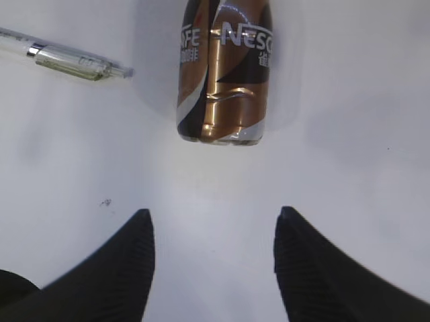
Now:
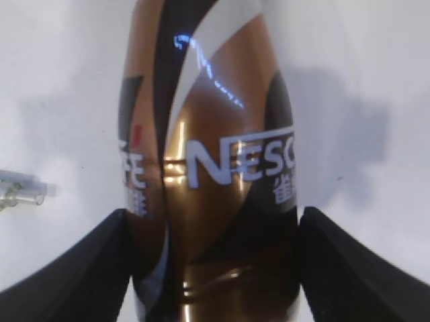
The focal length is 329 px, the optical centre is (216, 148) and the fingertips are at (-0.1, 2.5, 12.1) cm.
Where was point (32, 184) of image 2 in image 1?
[118, 66]
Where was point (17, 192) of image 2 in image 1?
[111, 68]
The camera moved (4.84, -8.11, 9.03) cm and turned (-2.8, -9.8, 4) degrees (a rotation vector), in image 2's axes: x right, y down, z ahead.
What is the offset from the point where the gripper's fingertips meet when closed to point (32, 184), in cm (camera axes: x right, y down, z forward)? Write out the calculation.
In image 1: (118, 66)
Lens distortion: small
Without the rotation = (118, 66) rotated by (2.8, 9.8, -4) degrees = (170, 57)
Shift in x = 170 - 32 = 138 px
Pixels from centre = 170 - 216 = -46 px
Depth = (focal length · move right - pixels from centre · move ahead) / shift = (329 · 4.84 - (-46) · 9.03) / 138 = (1592.36 - (-415.38)) / 138 = 2007.74 / 138 = 14.5 cm
Right of the camera = (x - centre x) · depth / focal length = (32 - 216) · 14.5 / 329 = -8.1 cm
Down from the camera = (y - centre y) · depth / focal length = (184 - 148) · 14.5 / 329 = 1.6 cm
Offset = (right, down, depth) - fingertips = (-8.1, 1.6, 14.5) - (-0.1, 2.5, 12.1) = (-8.0, -0.9, 2.4) cm
Between the fingers? no
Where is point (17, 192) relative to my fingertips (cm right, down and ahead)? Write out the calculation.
In image 1: (111, 68)
Lens distortion: small
Without the rotation = (111, 68) rotated by (2.8, 9.8, -4) degrees = (164, 60)
Shift in x = 164 - 17 = 147 px
Pixels from centre = 164 - 216 = -52 px
Depth = (focal length · move right - pixels from centre · move ahead) / shift = (329 · 4.84 - (-52) · 9.03) / 147 = (1592.36 - (-469.56)) / 147 = 2061.92 / 147 = 14.0 cm
Right of the camera = (x - centre x) · depth / focal length = (17 - 216) · 14.0 / 329 = -8.5 cm
Down from the camera = (y - centre y) · depth / focal length = (192 - 148) · 14.0 / 329 = 1.9 cm
Offset = (right, down, depth) - fingertips = (-8.5, 1.9, 14.0) - (-0.1, 2.5, 12.1) = (-8.4, -0.6, 1.9) cm
Between the fingers? no
